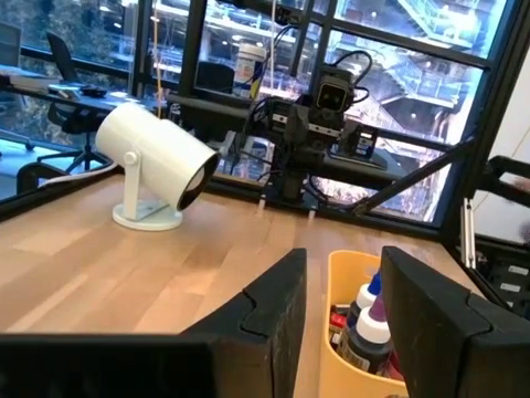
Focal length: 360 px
Is the bottles at <366, 321> located on the left relative to the gripper in this image?
=> no
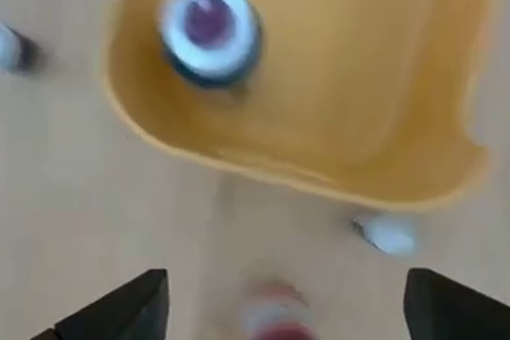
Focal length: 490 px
Is the purple-capped bottle at <208, 27> located on the left relative to the gripper in this image?
=> yes
